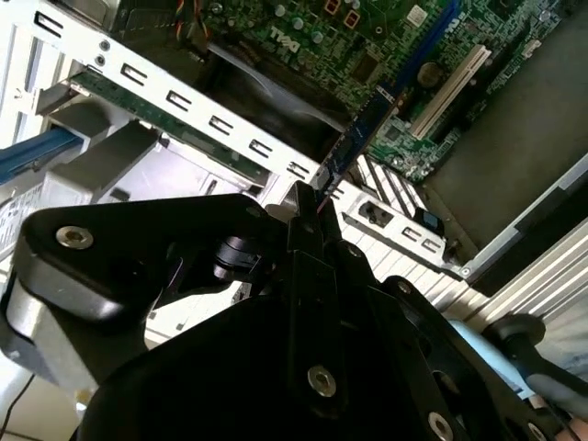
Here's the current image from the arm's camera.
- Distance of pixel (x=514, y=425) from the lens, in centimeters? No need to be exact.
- 8 cm
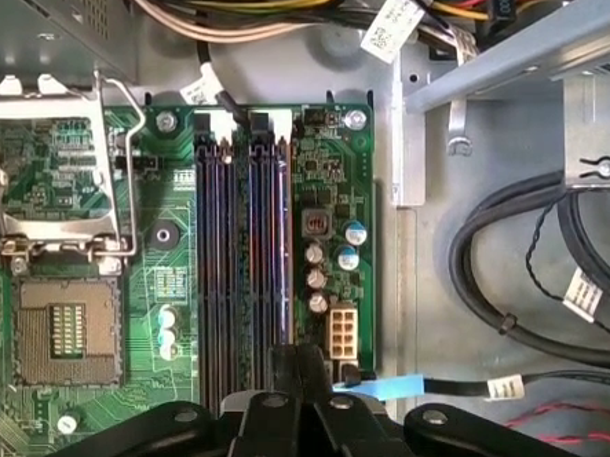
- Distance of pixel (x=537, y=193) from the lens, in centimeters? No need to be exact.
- 22 cm
